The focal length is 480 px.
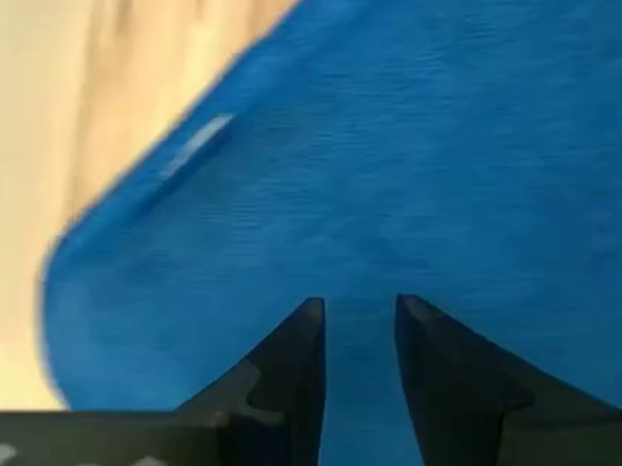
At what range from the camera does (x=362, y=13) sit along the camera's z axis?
4.76 inches

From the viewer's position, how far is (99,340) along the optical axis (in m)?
0.14

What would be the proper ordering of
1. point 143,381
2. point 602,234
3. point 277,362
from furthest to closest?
point 143,381 → point 602,234 → point 277,362

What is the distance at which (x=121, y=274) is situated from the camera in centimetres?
13.8

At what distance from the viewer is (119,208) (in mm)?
139

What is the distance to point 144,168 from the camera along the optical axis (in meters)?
0.14

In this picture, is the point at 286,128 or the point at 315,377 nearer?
the point at 315,377

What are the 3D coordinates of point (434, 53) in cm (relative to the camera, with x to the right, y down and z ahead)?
(3.0, -4.4, 11.6)

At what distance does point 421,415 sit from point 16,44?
164 mm

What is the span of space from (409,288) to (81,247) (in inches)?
3.81

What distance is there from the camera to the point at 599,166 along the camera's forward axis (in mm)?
105

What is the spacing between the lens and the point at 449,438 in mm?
72

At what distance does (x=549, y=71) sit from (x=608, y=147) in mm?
22

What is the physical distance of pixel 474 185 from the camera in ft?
0.37

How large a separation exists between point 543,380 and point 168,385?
0.329 feet

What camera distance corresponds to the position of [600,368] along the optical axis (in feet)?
0.34

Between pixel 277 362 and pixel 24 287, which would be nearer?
pixel 277 362

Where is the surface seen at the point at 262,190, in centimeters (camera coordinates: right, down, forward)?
(-1.3, -1.1, 12.7)

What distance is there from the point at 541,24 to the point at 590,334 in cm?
7.1

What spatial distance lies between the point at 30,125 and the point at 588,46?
0.16 m

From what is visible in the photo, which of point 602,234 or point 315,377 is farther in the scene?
point 602,234

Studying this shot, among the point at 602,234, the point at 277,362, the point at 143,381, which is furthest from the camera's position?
the point at 143,381

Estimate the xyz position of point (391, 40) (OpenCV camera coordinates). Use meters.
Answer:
(0.020, -0.048, 0.119)
